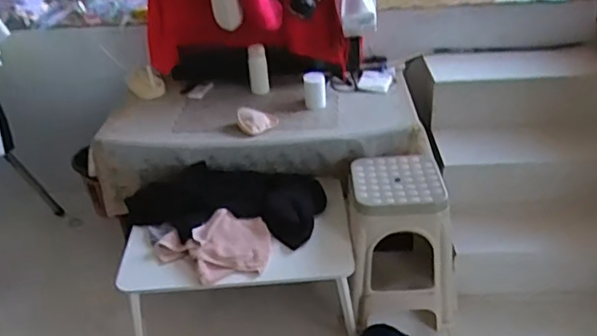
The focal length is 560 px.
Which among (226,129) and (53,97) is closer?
(226,129)

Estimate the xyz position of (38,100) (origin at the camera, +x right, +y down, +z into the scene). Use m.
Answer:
(-1.073, -0.281, 2.298)

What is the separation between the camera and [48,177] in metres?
2.388

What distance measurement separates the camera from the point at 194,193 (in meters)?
1.913

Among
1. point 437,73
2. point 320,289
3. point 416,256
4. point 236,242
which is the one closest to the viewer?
point 236,242

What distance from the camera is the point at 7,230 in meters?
2.388

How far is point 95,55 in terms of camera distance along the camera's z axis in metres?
2.315

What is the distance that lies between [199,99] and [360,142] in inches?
26.21

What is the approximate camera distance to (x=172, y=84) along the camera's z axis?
7.362 feet

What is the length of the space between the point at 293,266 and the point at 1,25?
1.244 m

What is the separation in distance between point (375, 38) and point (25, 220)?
5.615 ft

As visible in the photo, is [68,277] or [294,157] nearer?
[294,157]

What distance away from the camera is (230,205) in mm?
1855

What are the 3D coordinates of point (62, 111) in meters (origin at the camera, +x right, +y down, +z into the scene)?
(-0.999, -0.239, 2.351)

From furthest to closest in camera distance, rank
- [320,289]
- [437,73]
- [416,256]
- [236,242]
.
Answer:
[437,73] > [416,256] > [320,289] > [236,242]

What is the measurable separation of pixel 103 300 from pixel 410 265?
142.3 cm

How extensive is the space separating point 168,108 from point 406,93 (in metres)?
0.910

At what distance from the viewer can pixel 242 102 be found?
2088 millimetres

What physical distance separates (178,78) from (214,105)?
0.894ft

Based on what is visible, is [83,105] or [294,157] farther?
[83,105]

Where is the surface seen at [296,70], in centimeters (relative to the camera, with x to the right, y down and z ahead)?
(-0.7, -37.9, 216.9)

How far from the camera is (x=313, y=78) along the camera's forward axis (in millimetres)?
2039

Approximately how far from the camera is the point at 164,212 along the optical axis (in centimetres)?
193.6
